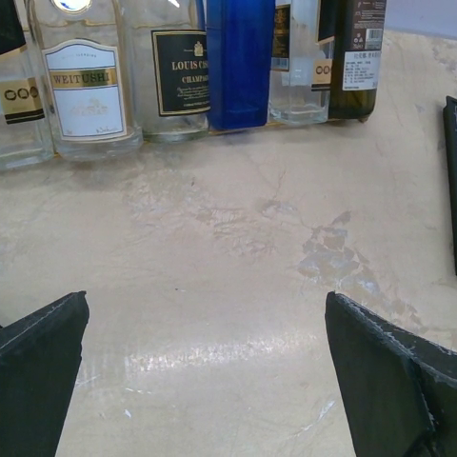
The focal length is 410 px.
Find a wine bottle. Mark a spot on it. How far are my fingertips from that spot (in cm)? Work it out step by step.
Where the fingertips would meet: at (205, 299), depth ≈ 14.8 cm
Wine bottle: at (360, 24), depth ≈ 48.5 cm
Ahead = object depth - fingertip depth = 48.5 - 14.8 = 33.7 cm
Right of the fingertips ≈ 16.6 cm
Down from the fingertips ≈ -27.3 cm
Total distance = sqrt(ahead^2 + right^2 + down^2) = sqrt(33.7^2 + 16.6^2 + (-27.3)^2) = 46.4 cm
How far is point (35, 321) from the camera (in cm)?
10.9
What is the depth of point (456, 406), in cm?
6.5
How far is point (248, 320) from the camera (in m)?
0.425
